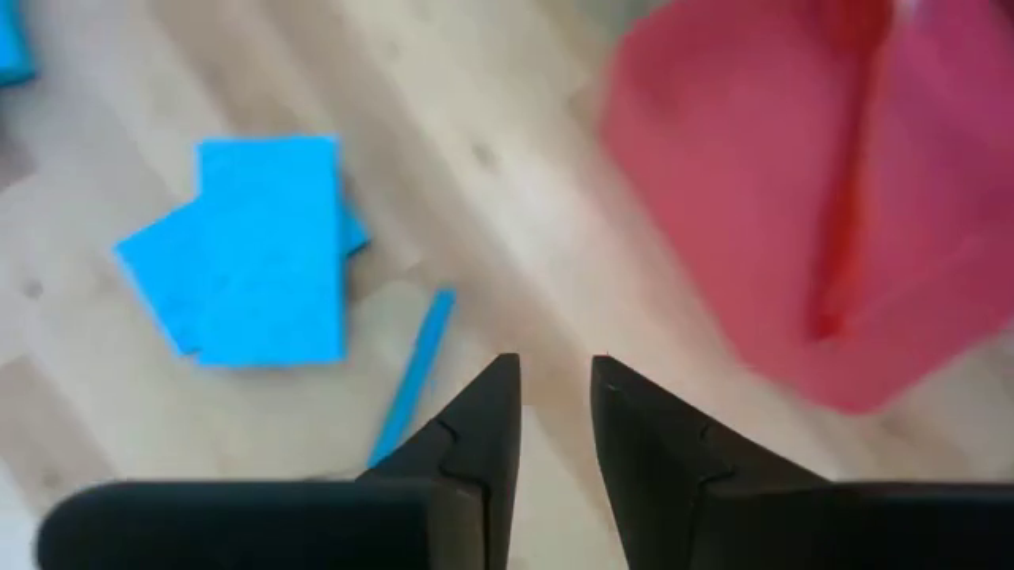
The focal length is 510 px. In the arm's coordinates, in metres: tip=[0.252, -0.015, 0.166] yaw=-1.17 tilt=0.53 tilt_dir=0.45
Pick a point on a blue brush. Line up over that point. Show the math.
Blue brush: at (409, 380)
Spot straight below the gripper: (534, 375)
Error right in the picture: about -0.065 m
Error up in the picture: about -0.003 m
Picture right, in the arm's axes = (cos(yaw), sin(yaw)) = (cos(-1.17), sin(-1.17)) = (0.390, -0.921)
Picture up, in the arm's axes = (-sin(yaw), cos(yaw)) = (0.921, 0.390)
Move = error right * picture right + error up * picture up = -0.065 * (0.390, -0.921) + (-0.003) * (0.921, 0.390) = (-0.028, 0.059) m
New position = tip + move = (0.252, -0.015) + (-0.028, 0.059) = (0.224, 0.044) m
Length of the move = sqrt((-0.028)^2 + 0.059^2) = 0.065 m
Lined up already (within 0.02 m)? 0.065 >= 0.02, so no
